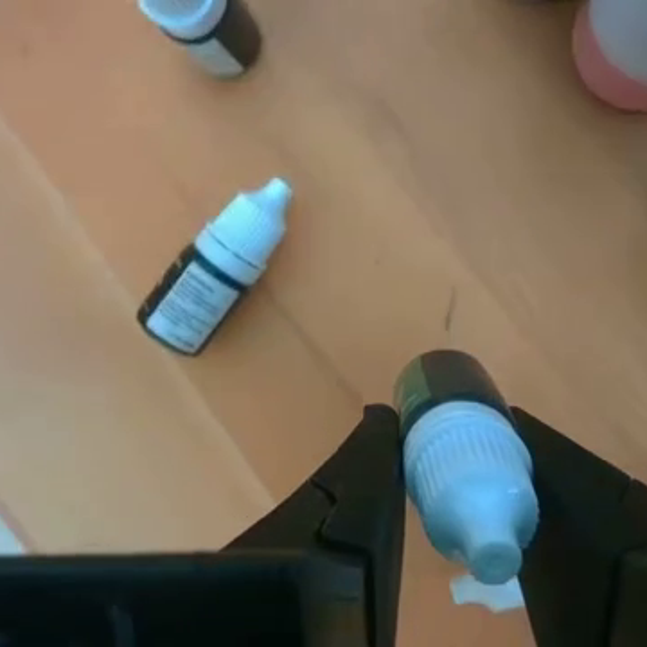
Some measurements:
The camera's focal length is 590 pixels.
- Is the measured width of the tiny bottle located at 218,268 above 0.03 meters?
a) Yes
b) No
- b
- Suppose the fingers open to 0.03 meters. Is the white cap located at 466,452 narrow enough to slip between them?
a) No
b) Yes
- b
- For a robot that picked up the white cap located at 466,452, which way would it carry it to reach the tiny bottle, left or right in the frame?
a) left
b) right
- a
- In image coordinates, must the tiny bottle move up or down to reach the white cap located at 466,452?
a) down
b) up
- a
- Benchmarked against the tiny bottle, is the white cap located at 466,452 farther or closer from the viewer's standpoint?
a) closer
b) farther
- a
